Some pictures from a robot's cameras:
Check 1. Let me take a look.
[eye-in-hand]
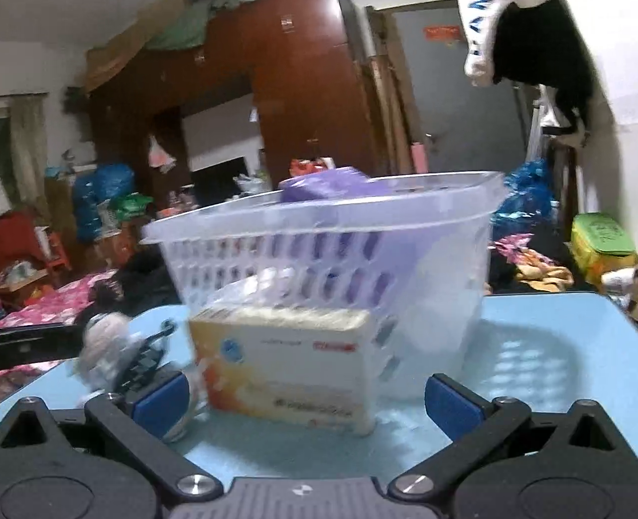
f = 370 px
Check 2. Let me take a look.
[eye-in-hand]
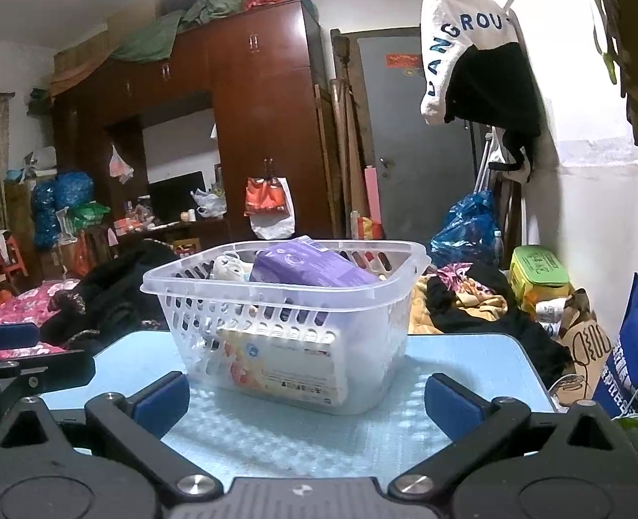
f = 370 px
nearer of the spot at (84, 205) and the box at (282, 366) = The box at (282, 366)
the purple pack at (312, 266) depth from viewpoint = 0.38 m
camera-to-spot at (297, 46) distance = 2.38 m
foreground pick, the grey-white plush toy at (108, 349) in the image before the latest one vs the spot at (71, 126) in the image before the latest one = The grey-white plush toy at (108, 349) in the image before the latest one
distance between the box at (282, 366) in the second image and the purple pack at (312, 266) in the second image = 0.11 m
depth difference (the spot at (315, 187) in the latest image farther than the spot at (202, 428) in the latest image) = 2.29 m
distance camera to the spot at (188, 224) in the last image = 2.94 m
